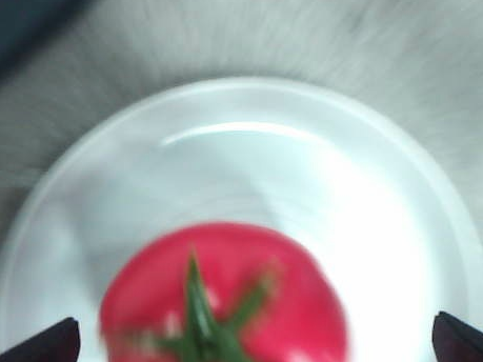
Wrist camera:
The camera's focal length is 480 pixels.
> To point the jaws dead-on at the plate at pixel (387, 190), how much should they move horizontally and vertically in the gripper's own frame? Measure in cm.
5.2 cm to the right, then 1.0 cm up
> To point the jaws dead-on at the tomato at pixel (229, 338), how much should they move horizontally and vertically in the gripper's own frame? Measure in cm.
0.9 cm to the left, then 0.9 cm down
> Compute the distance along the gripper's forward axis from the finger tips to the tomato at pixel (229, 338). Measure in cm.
Approximately 0.9 cm
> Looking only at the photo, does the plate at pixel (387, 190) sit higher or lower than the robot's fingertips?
Higher
